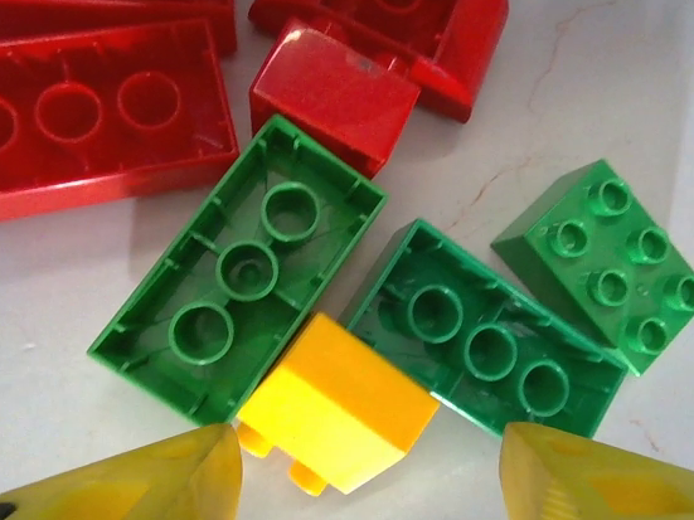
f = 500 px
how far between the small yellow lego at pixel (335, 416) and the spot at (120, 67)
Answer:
8.6 cm
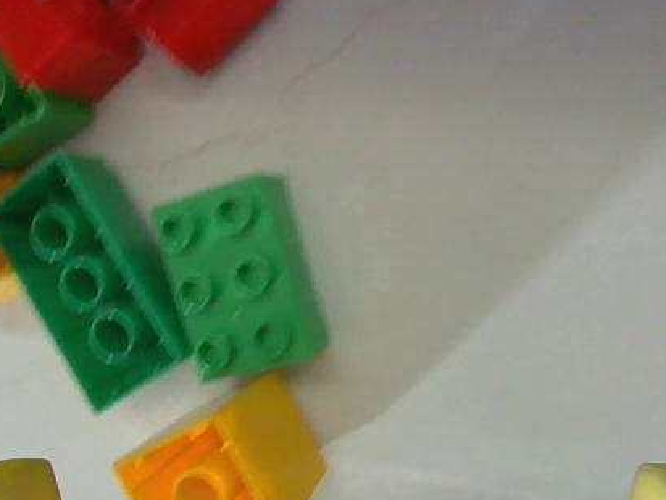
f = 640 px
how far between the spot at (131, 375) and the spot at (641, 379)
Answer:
13.0 cm
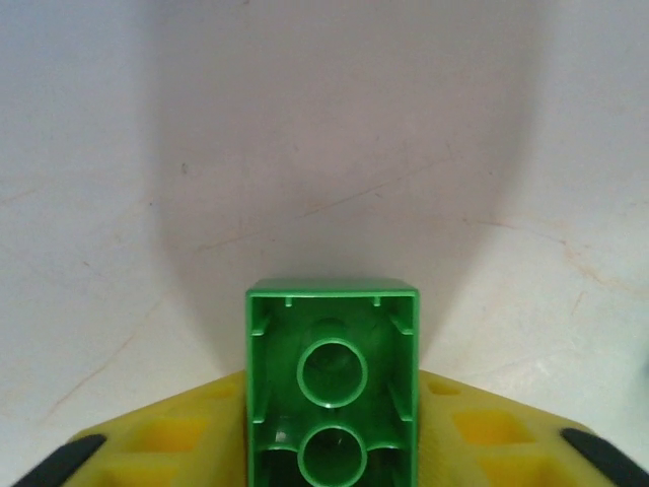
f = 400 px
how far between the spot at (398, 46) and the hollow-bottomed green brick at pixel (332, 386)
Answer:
7.8 cm
